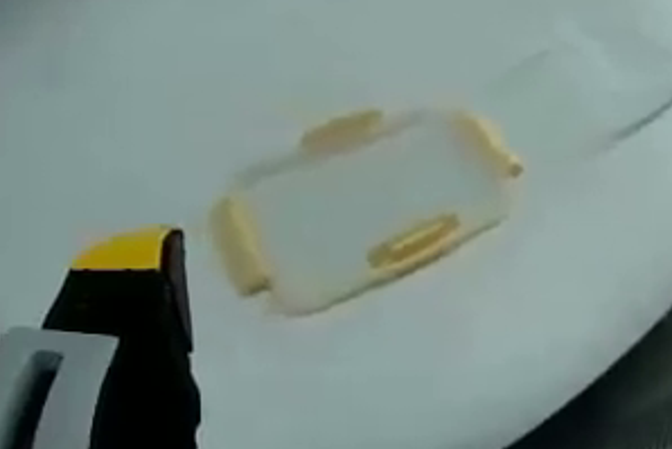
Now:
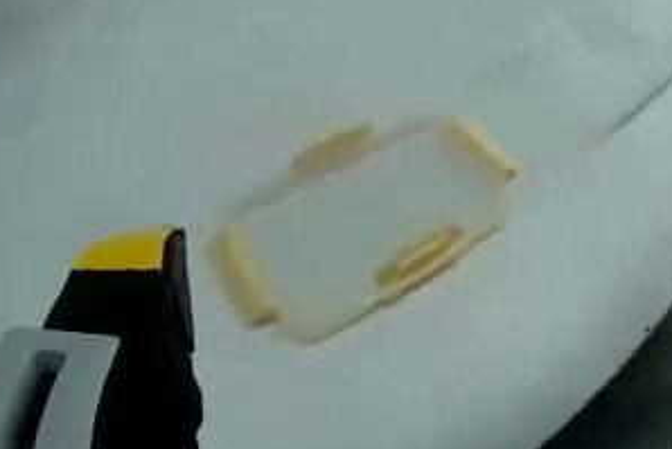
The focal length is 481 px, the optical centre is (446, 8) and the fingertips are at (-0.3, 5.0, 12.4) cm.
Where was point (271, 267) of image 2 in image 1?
[271, 237]
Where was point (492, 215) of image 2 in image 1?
[495, 209]
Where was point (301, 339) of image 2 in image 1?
[293, 311]
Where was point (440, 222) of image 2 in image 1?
[438, 210]
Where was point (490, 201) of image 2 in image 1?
[493, 195]
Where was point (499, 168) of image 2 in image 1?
[504, 163]
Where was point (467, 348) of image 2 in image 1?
[455, 336]
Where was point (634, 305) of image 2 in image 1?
[631, 309]
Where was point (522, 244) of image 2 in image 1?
[522, 240]
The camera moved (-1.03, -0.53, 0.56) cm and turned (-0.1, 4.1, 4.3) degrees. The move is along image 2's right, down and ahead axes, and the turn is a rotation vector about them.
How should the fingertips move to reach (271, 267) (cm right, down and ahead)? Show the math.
In image 1: (271, 237)
Lens distortion: too large to triangulate
Depth ≈ 24.5 cm
Right of the camera ≈ -10.5 cm
Down from the camera ≈ 15.5 cm
Offset = (right, down, depth) - fingertips = (-10.5, 15.5, 24.5) - (-0.3, 5.0, 12.4) = (-10.2, 10.5, 12.1) cm
Would closing now pinch that exact spot? no
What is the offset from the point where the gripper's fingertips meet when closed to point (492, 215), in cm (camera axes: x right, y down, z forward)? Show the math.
In image 1: (495, 209)
Lens distortion: significant, but it mostly cancels in the depth
Corrected for the turn = (495, 209) rotated by (0.1, -4.1, -4.3) degrees = (475, 204)
Disparity in x = 475 - 492 = -17 px
Pixels from centre = 475 - 446 = 29 px
Depth = (focal length * move right - pixels from centre * move ahead) / disparity = (481 * (-1.03) - 29 * 0.56) / (-17) = (-495.43 - 16.24) / (-17) = -511.67 / (-17) = 30.1 cm
Right of the camera ≈ 3.1 cm
Down from the camera ≈ 13.9 cm
Offset = (right, down, depth) - fingertips = (3.1, 13.9, 30.1) - (-0.3, 5.0, 12.4) = (3.4, 8.9, 17.7) cm
Would closing now pinch that exact spot? no
